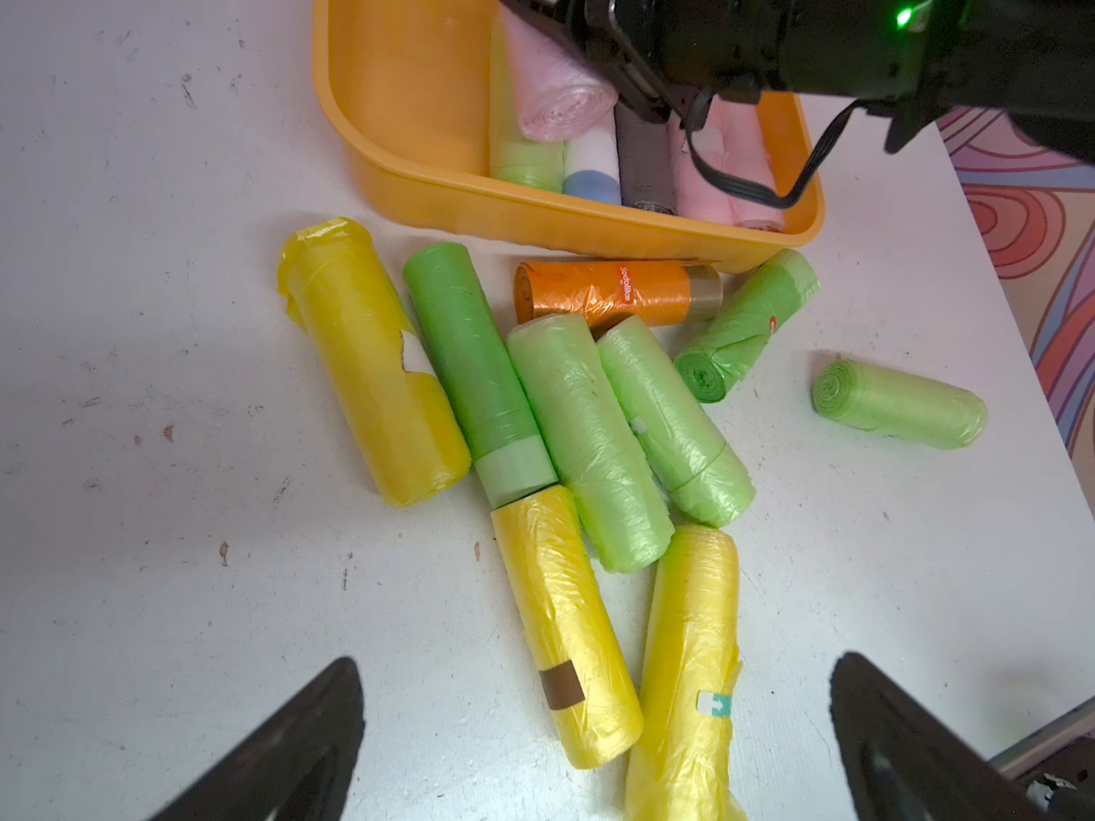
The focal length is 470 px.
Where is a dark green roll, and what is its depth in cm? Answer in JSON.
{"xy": [469, 352], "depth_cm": 26.7}
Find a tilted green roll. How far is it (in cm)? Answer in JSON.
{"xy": [746, 324], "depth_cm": 34.3}
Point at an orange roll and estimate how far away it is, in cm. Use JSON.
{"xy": [609, 290], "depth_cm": 30.9}
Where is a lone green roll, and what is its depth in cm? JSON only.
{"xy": [898, 404], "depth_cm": 38.2}
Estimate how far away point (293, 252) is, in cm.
24.3
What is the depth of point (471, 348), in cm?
26.7
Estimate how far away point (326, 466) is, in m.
0.257
